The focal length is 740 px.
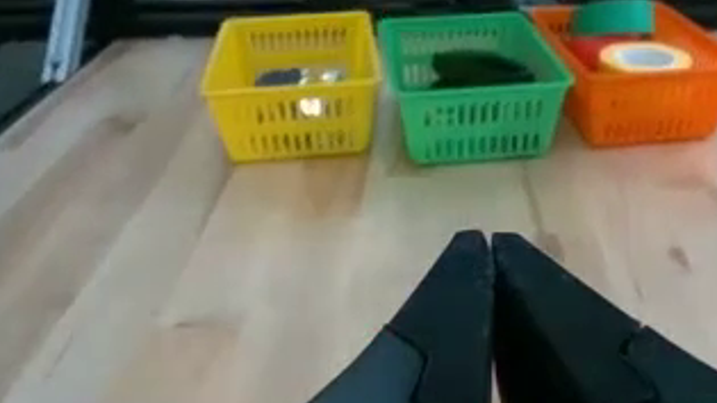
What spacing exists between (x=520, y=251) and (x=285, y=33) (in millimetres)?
496

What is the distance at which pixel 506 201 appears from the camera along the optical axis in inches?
16.76

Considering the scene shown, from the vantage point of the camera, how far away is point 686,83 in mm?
443

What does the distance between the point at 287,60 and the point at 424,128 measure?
171 millimetres

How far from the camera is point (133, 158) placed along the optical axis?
1.667ft

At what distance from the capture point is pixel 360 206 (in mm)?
435

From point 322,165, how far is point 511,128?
122 millimetres

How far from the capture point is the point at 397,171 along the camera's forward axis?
467mm

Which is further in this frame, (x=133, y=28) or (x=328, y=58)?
(x=133, y=28)

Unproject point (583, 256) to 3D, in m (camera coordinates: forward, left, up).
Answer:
(0.377, -0.116, -0.028)

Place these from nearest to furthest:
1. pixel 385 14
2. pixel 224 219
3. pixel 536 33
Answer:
pixel 224 219, pixel 536 33, pixel 385 14

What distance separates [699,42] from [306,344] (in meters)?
0.350

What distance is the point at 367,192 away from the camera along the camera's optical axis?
448 mm

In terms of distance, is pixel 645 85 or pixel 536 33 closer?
pixel 645 85

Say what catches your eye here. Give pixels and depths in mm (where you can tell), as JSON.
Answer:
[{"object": "tape", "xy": [643, 58], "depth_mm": 474}, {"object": "staple removers", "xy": [278, 78]}, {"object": "stapler", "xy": [481, 69], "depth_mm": 516}]

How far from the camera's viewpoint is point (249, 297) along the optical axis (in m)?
0.370

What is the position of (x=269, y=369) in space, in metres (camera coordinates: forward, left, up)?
(0.327, 0.037, -0.071)

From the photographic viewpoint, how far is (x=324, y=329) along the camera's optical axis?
0.345 metres
